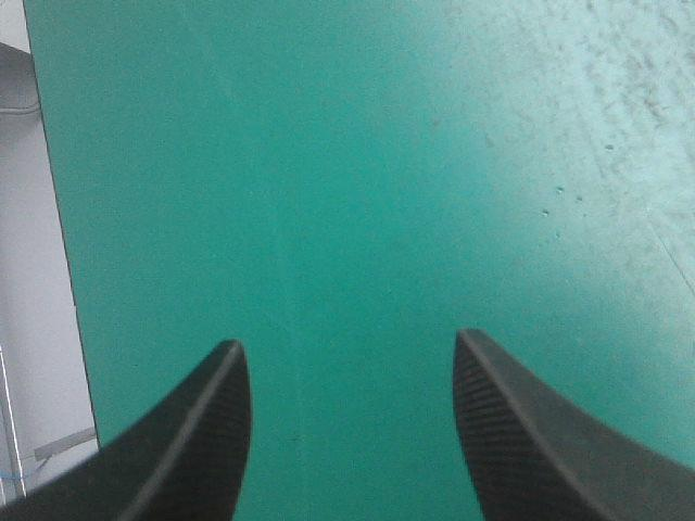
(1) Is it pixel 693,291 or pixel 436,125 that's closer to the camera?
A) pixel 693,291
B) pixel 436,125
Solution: A
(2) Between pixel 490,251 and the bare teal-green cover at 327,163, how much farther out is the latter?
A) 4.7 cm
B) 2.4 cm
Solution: A
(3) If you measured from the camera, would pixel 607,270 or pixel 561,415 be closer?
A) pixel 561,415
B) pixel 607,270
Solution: A
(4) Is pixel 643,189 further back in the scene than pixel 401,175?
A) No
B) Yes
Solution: A
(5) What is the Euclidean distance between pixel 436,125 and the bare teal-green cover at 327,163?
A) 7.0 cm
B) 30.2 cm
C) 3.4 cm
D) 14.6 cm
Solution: A
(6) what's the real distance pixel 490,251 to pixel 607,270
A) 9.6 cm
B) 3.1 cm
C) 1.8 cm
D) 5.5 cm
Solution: D
